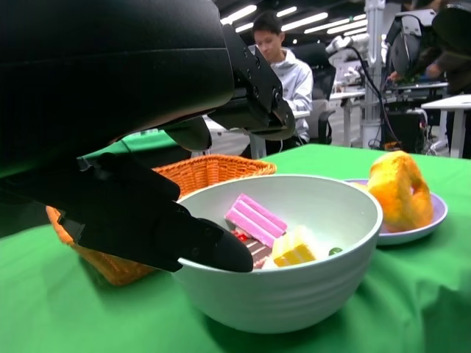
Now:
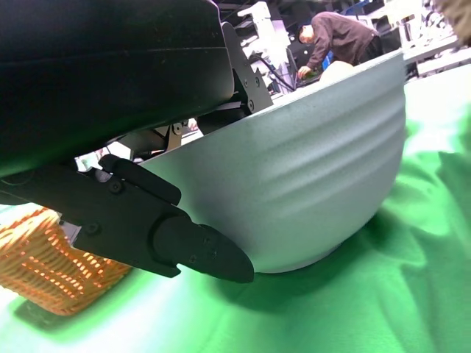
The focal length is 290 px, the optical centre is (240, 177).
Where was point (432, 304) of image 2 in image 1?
out of view
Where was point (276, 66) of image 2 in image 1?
[370, 64]
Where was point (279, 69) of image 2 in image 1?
[372, 68]
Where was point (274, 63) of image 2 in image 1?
[369, 60]
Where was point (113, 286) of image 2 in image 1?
[148, 275]
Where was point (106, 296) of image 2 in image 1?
[142, 282]
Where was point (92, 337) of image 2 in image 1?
[125, 316]
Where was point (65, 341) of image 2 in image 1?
[108, 308]
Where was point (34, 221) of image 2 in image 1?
hidden
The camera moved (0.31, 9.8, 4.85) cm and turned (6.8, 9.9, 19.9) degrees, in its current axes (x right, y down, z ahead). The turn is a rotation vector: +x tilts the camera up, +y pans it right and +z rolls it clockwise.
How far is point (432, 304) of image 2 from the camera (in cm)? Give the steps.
In image 1: out of view, so can't triangulate
Depth ~ 12.5 cm
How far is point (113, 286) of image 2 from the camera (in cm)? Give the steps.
In image 1: (148, 275)
Lens distortion: small
Corrected for the turn = (148, 275) rotated by (-6.8, -9.9, -19.9) degrees = (134, 361)
Shift in y = 361 - 286 = 75 px
Pixels from centre = 361 - 177 = 184 px
Depth = (focal length * move down - pixels from centre * move ahead) / shift = (290 * 9.8 - 184 * 4.85) / 75 = (2842 - 892.4) / 75 = 1949.6 / 75 = 26.0 cm
